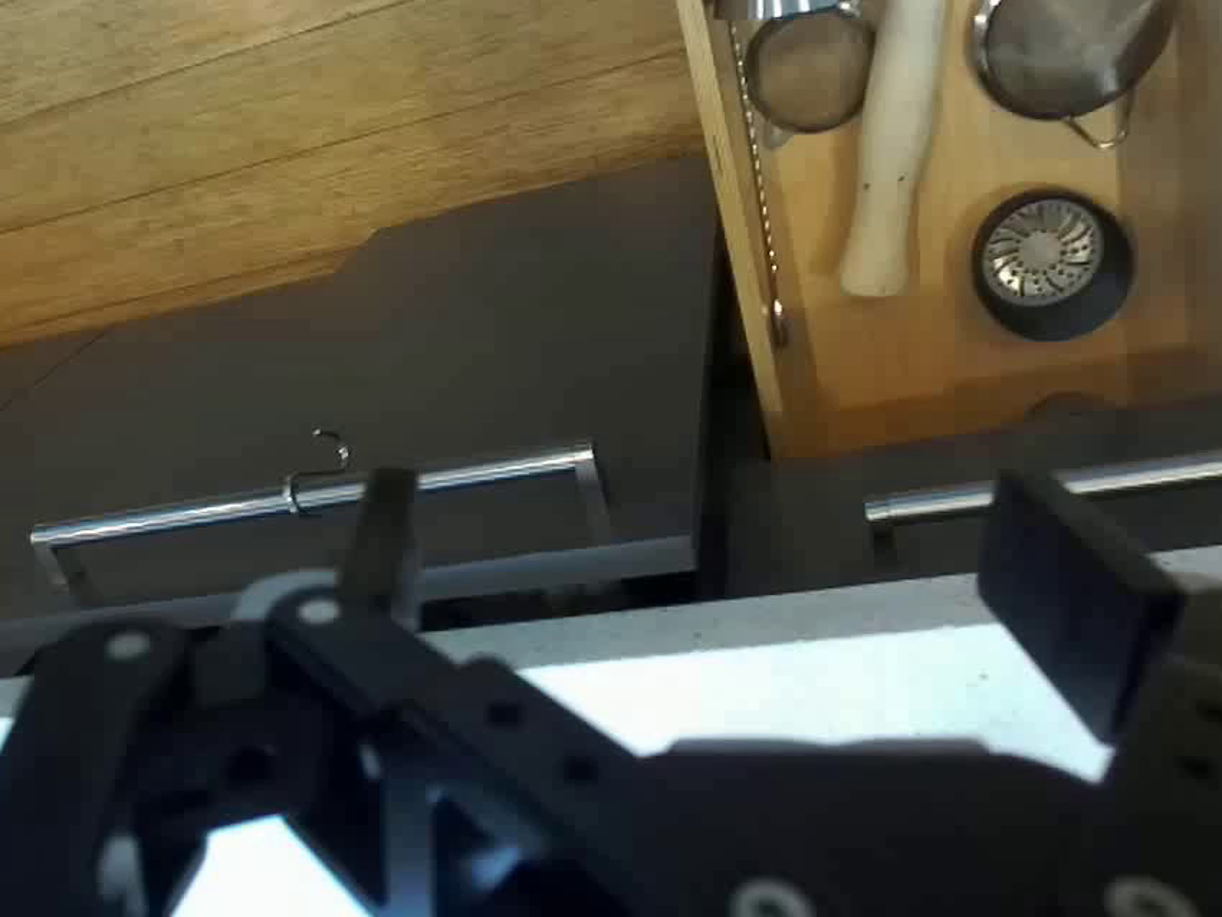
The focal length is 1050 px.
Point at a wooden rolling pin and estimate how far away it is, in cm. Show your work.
Pixel: (906, 97)
Edges: (869, 83), (938, 94)
Apparent size = sqrt((938 - 869)^2 + (94 - 83)^2) = 70 px
Physical size ≈ 3.8 cm
Distance = focal length * physical size / apparent size = 1050 * 3.8 / 70 = 57.0 cm
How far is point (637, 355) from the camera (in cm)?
66.3
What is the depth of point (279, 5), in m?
1.06
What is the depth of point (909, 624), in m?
0.43
